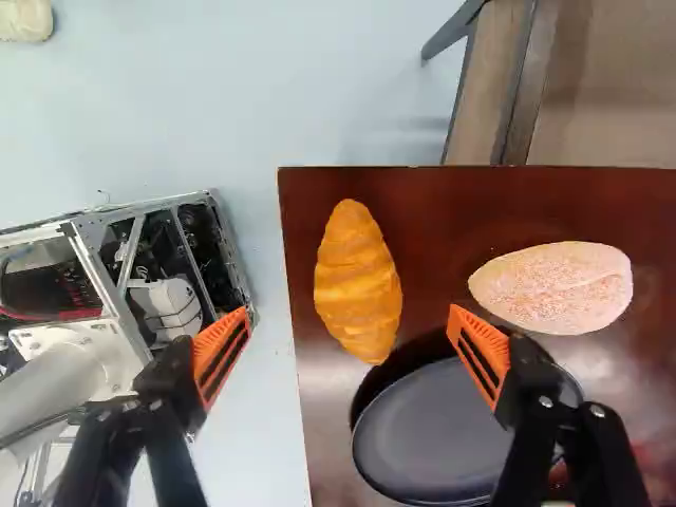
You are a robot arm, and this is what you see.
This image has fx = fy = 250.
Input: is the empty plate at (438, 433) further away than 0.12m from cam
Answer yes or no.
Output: yes
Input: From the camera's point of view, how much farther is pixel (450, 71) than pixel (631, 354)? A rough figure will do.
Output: 0.53m
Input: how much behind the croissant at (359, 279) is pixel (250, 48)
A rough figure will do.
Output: 0.60m
